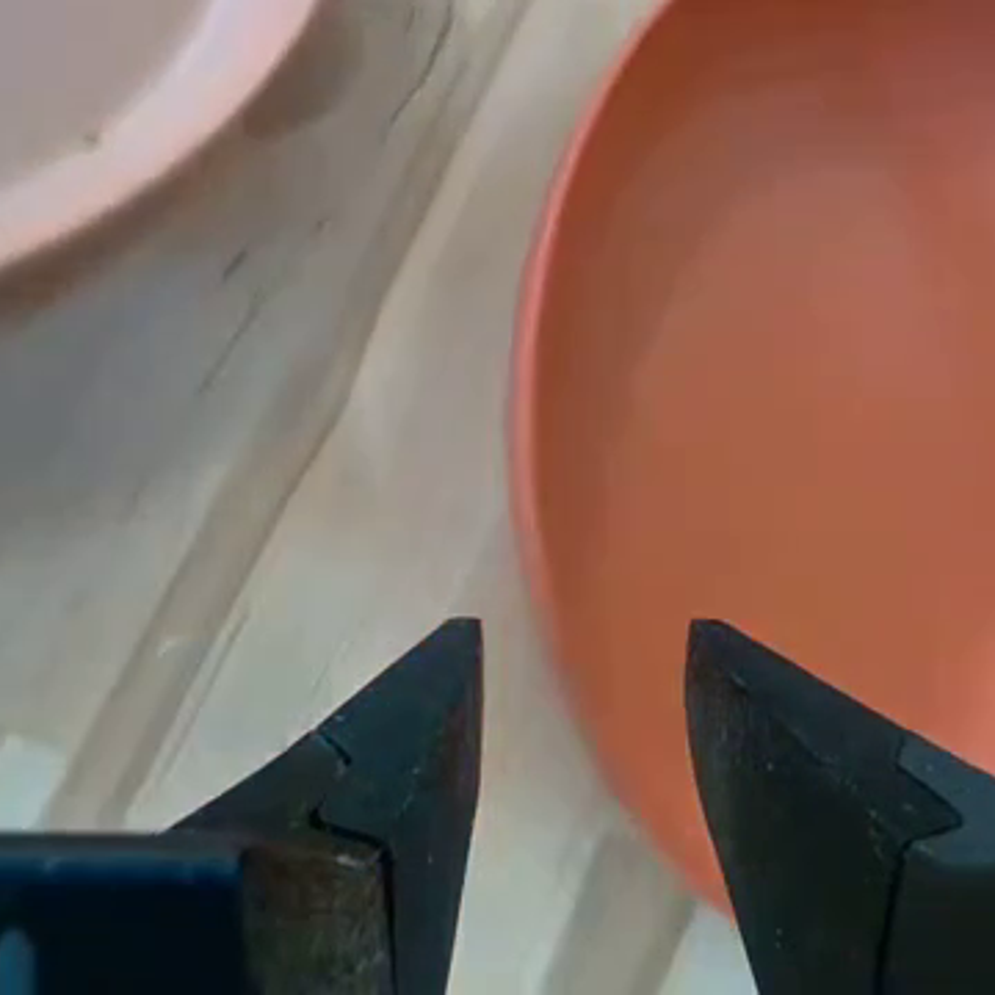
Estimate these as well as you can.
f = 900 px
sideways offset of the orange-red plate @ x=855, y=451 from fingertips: 66 mm right
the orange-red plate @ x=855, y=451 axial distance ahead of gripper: 95 mm
